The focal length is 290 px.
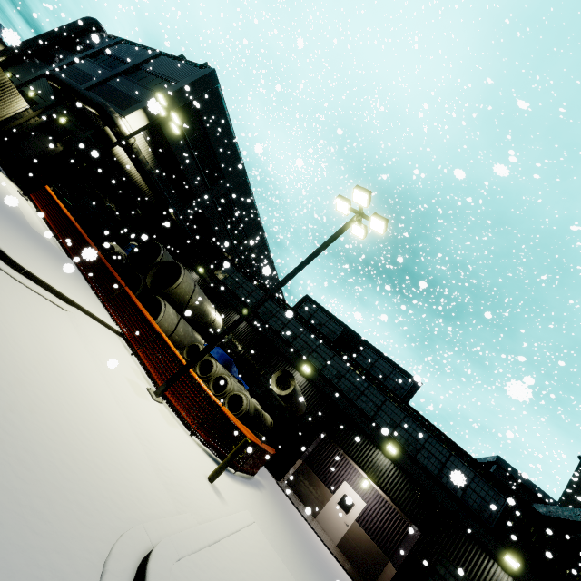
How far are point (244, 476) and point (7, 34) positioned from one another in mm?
12396

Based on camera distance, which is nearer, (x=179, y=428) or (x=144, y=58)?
(x=179, y=428)

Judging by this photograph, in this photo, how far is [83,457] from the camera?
14.3ft

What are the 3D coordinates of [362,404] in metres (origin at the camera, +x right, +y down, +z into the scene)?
(4.15, 6.54, 16.69)

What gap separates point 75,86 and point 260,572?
91.6 ft

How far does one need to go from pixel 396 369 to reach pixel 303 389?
23.6 feet

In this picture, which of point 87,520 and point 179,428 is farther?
point 179,428

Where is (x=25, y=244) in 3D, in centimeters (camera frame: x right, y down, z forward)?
(-829, -144, 910)

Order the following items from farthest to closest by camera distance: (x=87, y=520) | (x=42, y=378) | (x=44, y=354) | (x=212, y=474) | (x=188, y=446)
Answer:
1. (x=188, y=446)
2. (x=212, y=474)
3. (x=44, y=354)
4. (x=42, y=378)
5. (x=87, y=520)

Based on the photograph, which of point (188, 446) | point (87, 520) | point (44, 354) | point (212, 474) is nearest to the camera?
point (87, 520)

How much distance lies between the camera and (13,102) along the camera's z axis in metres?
17.9

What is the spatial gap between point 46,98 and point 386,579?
127 ft

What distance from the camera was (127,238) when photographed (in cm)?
2384

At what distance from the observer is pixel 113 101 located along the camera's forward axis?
835 inches

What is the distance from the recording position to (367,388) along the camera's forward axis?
17.1 meters

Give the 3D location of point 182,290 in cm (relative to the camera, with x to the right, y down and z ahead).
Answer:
(-534, -2, 1429)

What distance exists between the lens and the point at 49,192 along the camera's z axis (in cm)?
1669

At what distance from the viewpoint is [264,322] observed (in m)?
20.3

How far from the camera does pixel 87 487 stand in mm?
3949

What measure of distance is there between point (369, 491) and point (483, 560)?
5.32m

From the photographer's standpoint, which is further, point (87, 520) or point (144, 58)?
point (144, 58)

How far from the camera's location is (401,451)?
49.3 ft

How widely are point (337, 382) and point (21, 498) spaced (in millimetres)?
15919
